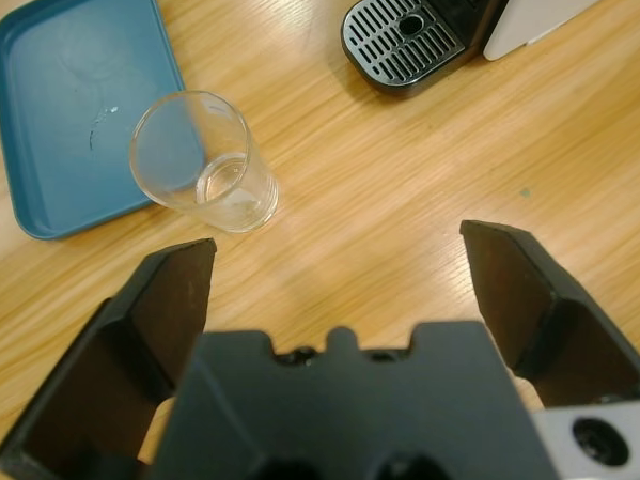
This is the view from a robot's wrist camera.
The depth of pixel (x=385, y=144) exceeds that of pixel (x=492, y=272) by 173 mm.
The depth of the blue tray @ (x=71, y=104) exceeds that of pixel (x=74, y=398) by 240 mm.
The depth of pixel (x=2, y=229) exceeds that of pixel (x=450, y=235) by 38 mm.
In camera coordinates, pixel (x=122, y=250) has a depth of 273 mm.
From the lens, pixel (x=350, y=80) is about 282 mm away.
